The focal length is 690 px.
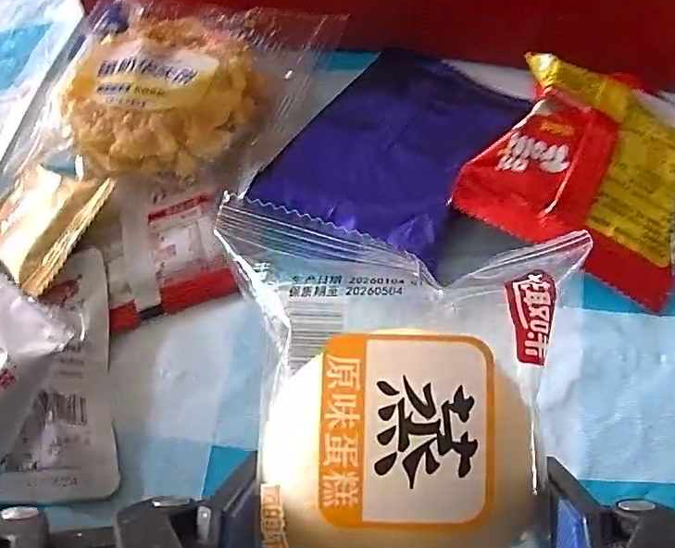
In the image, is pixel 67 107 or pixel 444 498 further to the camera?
pixel 67 107

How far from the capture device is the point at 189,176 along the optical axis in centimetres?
24.8

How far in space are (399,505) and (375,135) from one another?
165 millimetres

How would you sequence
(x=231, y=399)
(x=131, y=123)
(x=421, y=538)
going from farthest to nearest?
(x=131, y=123) > (x=231, y=399) > (x=421, y=538)

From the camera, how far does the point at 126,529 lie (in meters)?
0.09

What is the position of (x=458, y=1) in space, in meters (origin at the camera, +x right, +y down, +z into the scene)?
(0.046, -0.107, 0.253)

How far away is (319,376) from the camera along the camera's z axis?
0.12 meters

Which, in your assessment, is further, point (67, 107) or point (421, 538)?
point (67, 107)

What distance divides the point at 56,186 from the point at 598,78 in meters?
0.21

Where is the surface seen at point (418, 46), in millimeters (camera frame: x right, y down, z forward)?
(33, -96, 279)

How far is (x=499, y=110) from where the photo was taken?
0.25m

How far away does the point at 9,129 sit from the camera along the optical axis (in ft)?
1.01

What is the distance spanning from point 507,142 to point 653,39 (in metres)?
0.09

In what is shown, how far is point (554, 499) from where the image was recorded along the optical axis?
0.357 feet

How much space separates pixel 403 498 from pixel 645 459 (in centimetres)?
11.1

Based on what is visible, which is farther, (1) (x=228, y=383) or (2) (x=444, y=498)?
(1) (x=228, y=383)

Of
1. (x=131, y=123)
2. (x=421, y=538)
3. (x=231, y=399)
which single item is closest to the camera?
(x=421, y=538)

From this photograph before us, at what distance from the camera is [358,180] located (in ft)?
0.78

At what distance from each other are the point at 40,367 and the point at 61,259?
0.07 m

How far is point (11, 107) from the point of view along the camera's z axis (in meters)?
0.32

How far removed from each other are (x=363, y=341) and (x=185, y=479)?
115 mm

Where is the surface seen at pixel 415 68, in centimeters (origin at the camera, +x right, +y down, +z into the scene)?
(3.0, -8.2, 26.6)

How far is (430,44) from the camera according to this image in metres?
0.28
